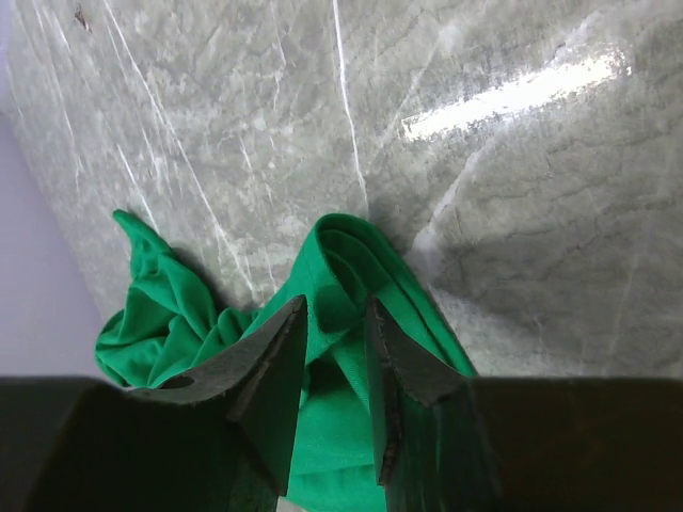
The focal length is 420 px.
The distance between the lens and the point at 34,188 is twenty-eight inches.
In this image, the depth of the point at 572,195 is roughly four inches.
The depth of the point at 286,194 is eight inches.
Out of the point at 90,213 and the point at 267,369, closest to the camera is the point at 267,369.
Between the point at 295,362 and the point at 14,100, the one that lies farther from the camera is the point at 14,100.
The vector from the point at 34,188 to the point at 295,362 has a length of thirty-one inches.
